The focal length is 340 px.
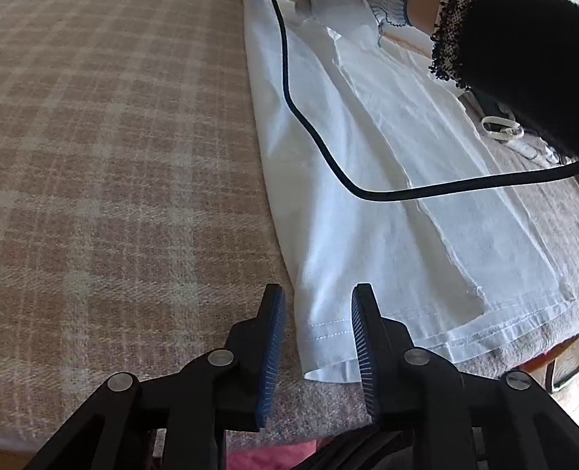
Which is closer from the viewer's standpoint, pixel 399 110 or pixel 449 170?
pixel 449 170

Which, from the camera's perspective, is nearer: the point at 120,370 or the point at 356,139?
the point at 120,370

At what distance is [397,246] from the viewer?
201 mm

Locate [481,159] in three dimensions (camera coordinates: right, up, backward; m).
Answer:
(0.226, 0.086, -0.341)

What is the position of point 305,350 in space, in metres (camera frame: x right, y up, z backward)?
(0.006, -0.050, -0.140)

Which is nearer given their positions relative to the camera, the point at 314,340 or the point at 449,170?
the point at 314,340

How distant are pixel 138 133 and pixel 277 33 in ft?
0.737

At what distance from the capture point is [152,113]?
0.192 m

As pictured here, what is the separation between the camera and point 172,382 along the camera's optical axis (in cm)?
7.7

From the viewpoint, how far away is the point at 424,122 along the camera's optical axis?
0.321m

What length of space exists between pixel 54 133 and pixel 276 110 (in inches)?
6.09

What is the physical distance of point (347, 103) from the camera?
0.281m

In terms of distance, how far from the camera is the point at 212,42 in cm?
27.6

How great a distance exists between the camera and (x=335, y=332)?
150mm

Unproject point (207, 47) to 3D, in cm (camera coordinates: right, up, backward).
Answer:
(-7.9, 16.9, -26.7)

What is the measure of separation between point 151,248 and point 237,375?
0.087 meters

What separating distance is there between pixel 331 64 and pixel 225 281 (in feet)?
0.851

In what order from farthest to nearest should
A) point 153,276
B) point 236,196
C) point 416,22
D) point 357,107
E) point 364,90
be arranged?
1. point 364,90
2. point 357,107
3. point 416,22
4. point 236,196
5. point 153,276

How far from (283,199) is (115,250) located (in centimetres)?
9.5

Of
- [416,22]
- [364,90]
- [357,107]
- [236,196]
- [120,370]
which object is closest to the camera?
[120,370]

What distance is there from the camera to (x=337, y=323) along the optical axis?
154 millimetres

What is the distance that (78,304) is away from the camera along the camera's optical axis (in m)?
0.116

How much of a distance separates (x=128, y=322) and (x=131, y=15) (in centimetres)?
30.9
